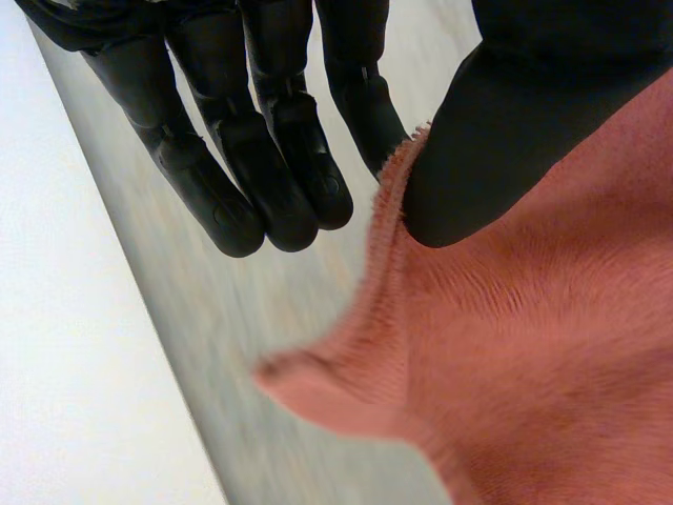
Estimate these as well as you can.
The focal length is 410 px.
Depth estimate for the grey table @ (263, 316), please. Give it in millimeters. Answer in JSON. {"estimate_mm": 541}
How much distance separates the camera from pixel (257, 284) (millimeters)? Answer in JSON. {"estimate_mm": 543}
From the camera's viewpoint, is pixel (134, 410) closer in than pixel (109, 152)? Answer in JSON. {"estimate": true}
is the camera less than 200 millimeters away from pixel (26, 143)
Answer in JSON. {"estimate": false}
What depth would a depth sensor at the camera report for pixel (167, 383) (millimeters)? Answer in JSON. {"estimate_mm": 555}
I'd like the distance from the camera to pixel (36, 73). Give it in millimeters. Answer in JSON. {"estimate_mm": 621}
Between pixel (134, 410) and the grey table @ (263, 316), how far is it (millimeters)? Answer in JSON. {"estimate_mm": 194}
Tell me the distance from the viewpoint to pixel (93, 196). Give it in millimeters. Answer in JSON. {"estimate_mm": 601}
